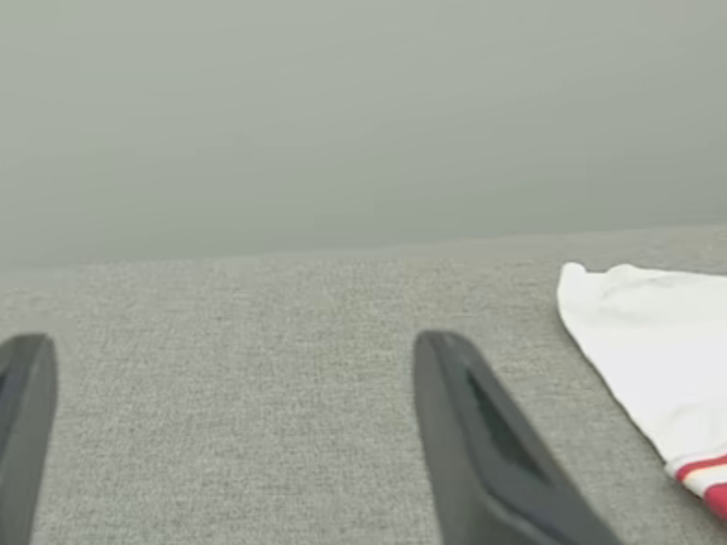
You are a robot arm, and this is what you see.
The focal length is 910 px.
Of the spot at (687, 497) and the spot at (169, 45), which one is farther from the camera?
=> the spot at (169, 45)
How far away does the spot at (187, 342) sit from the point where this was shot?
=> approximately 38.6 centimetres
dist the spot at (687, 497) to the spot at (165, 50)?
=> approximately 49.3 centimetres
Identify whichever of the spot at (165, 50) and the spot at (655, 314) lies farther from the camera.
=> the spot at (165, 50)
